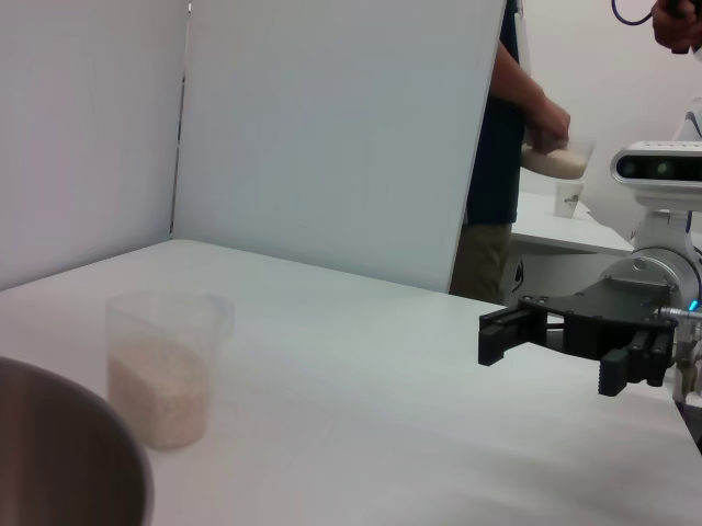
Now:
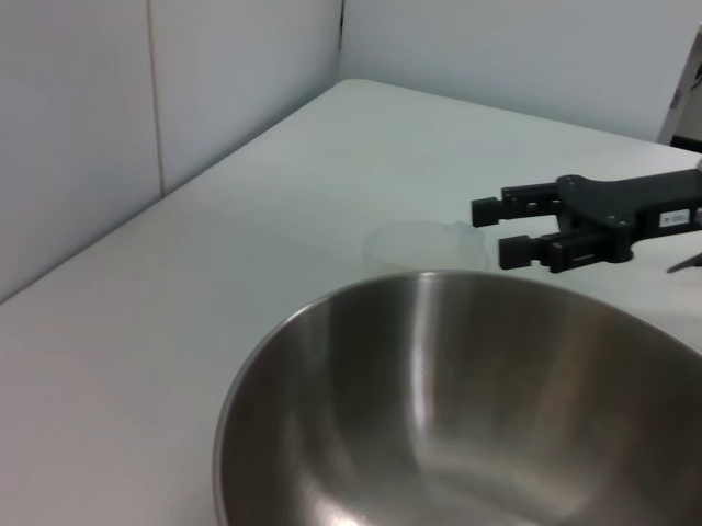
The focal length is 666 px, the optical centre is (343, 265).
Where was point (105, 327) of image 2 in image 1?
out of view
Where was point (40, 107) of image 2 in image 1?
out of view
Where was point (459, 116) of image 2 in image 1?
[272, 269]
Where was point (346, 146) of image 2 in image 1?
[155, 282]
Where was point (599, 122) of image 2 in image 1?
[397, 278]
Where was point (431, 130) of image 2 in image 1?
[243, 276]
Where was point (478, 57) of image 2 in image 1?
[292, 223]
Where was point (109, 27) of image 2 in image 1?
out of view
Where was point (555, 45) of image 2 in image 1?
[354, 213]
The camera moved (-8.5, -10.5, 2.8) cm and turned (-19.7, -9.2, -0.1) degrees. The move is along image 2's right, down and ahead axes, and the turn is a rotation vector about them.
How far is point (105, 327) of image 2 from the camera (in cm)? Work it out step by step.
Same point in image 1: out of view, so can't triangulate
Estimated depth ≈ 41.0 cm
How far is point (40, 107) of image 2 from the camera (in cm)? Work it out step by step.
Same point in image 1: out of view, so can't triangulate
Estimated depth ≈ 40.5 cm
